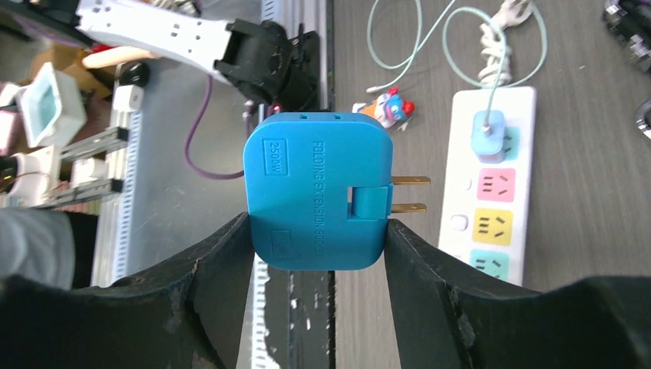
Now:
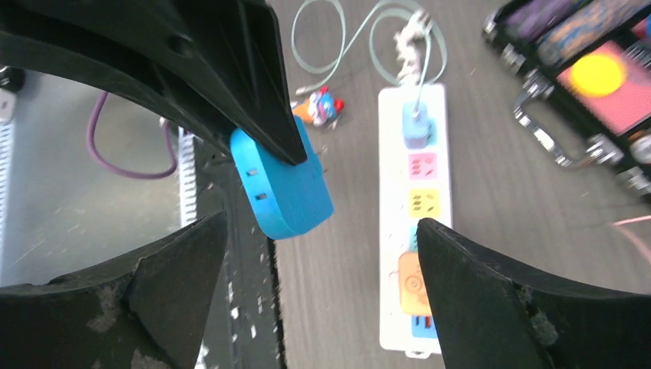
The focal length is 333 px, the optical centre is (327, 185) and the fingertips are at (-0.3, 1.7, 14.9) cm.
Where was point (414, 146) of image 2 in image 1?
[488, 160]
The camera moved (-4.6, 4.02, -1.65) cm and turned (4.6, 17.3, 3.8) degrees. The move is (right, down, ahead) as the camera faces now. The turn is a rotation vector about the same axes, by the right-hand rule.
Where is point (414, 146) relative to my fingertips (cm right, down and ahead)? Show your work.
Match in image 1: (488, 160)
Lens distortion: small
With the camera's turn undone = (488, 160) rotated by (-4.6, -17.3, -3.8) degrees = (376, 182)
Shift in x = 376 - 414 = -38 px
Pixels from centre = 376 - 327 = 49 px
Depth = (focal length · move right - pixels from centre · move ahead) / shift = (333 · (-4.6) - 49 · (-1.65)) / (-38) = (-1531.8 - (-80.85)) / (-38) = -1450.95 / (-38) = 38.2 cm
Right of the camera = (x - centre x) · depth / focal length = (414 - 327) · 38.2 / 333 = 10.0 cm
Down from the camera = (y - centre y) · depth / focal length = (146 - 185) · 38.2 / 333 = -4.5 cm
From the fingertips = (right, down, depth) - fingertips = (10.0, -4.5, 38.2) - (-0.3, 1.7, 14.9) = (10.3, -6.2, 23.3) cm
Would the fingertips close on that exact spot? no
